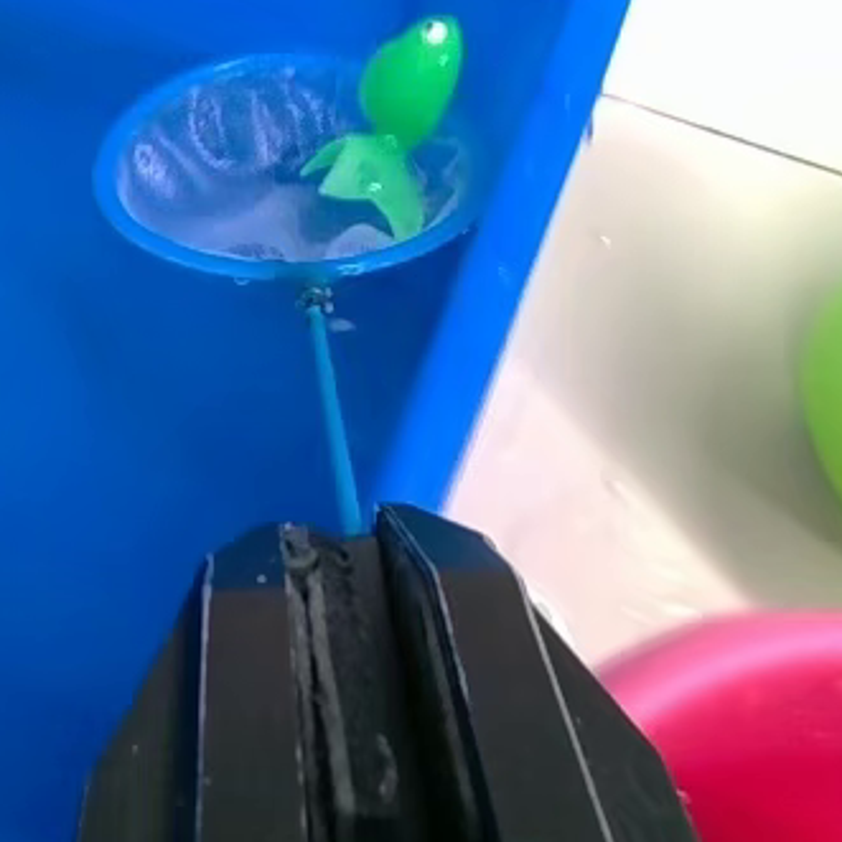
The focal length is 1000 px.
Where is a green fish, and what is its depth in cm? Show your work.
Position in the image: (410, 80)
Endpoints: (362, 199), (460, 33)
Span in the image = √((460 − 362)² + (199 − 33)²) = 193 px
Physical span ≈ 3.9 cm
Distance = focal length × physical span / span in the image = 1000 × 3.9 / 193 = 20.2 cm
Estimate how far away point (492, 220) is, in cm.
17.9
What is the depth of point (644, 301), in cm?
25.6
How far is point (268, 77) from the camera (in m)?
0.207
